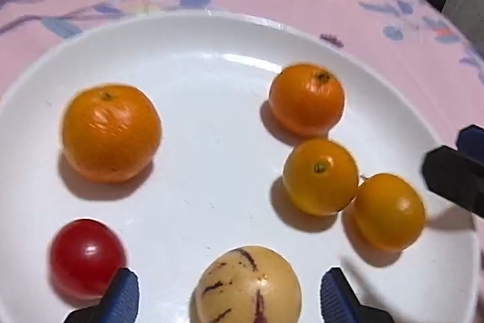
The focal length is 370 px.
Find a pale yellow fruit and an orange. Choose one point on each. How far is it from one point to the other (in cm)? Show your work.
Pale yellow fruit: pixel (249, 294), depth ≈ 12.3 cm
Orange: pixel (111, 124), depth ≈ 14.9 cm
Offset in the image plane ≈ 8.4 cm
Depth offset = 14.9 - 12.3 = 2.6 cm
Total distance = sqrt(offset in the image plane^2 + depth offset^2) = sqrt(8.4^2 + 2.6^2) = 8.8 cm
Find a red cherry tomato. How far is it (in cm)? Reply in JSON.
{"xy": [87, 256], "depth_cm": 12.4}
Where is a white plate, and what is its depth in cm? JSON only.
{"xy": [205, 68], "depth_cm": 23.8}
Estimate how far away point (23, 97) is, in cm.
16.6
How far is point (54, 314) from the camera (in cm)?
12.1
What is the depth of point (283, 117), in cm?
21.1
